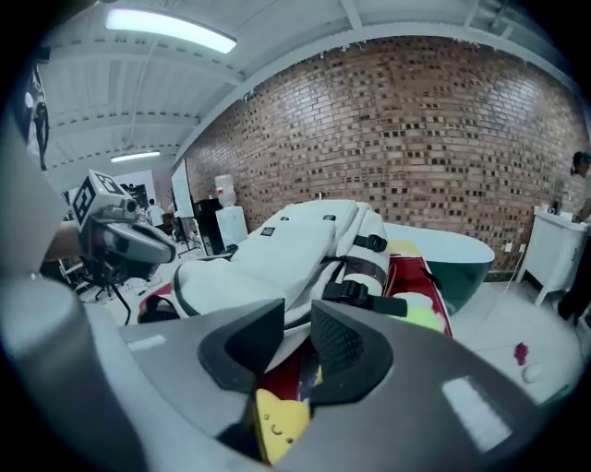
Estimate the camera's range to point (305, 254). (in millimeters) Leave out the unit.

226

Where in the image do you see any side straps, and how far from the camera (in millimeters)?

(364, 298), 144 millimeters

